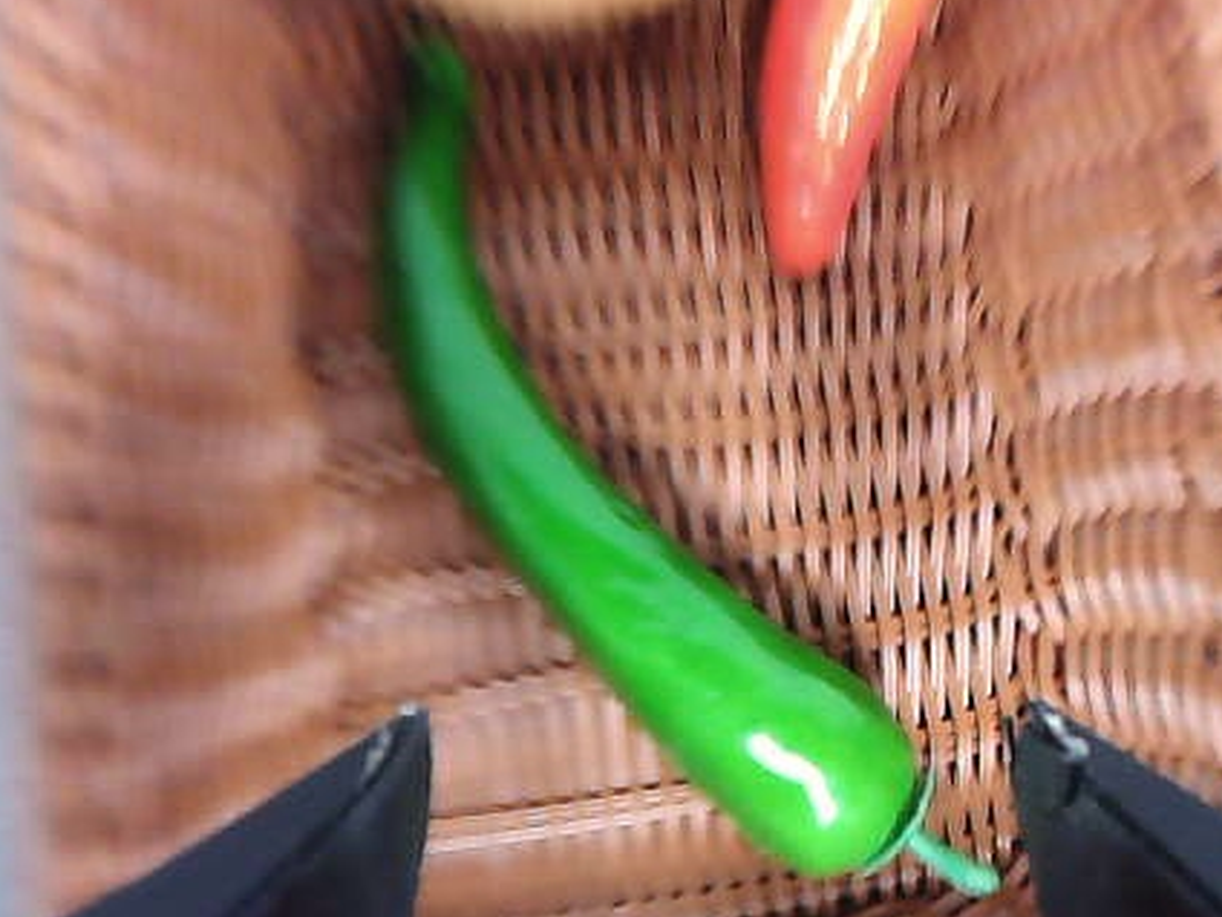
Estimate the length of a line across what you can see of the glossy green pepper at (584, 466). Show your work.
Physical span ≈ 14.7 cm
Edge pixels: (390, 172), (854, 874)
Span in the image = √((854 − 390)² + (874 − 172)²) = 841 px
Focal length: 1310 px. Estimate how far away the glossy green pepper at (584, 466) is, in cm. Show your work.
Depth = focal length × physical span ÷ span in the image = 1310 × 14.7 ÷ 841 = 22.9 cm
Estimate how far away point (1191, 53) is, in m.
0.226
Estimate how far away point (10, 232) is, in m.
0.185
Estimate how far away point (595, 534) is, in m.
0.218
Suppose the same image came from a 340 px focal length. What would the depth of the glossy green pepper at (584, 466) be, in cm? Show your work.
Depth = focal length × physical span ÷ span in the image = 340 × 14.7 ÷ 841 = 5.9 cm
